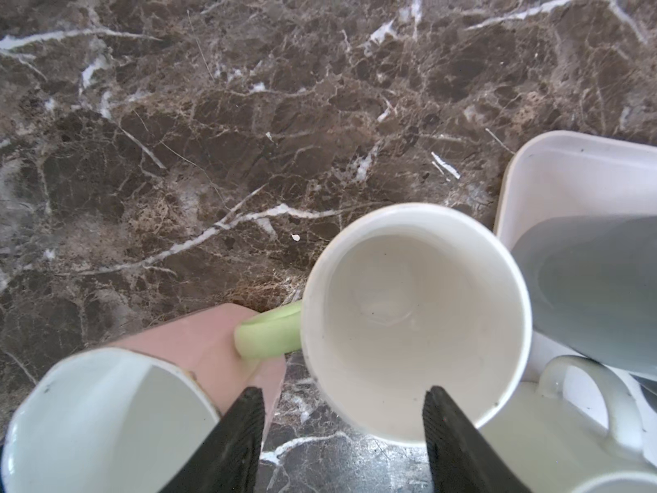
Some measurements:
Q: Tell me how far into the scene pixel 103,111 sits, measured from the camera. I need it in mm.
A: 217
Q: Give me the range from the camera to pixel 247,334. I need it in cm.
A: 11.9
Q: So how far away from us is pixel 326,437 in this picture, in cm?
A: 20.5
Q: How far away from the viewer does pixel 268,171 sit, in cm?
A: 20.7
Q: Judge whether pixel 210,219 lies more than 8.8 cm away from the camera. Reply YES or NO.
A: YES
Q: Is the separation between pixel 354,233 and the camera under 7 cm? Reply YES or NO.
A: NO
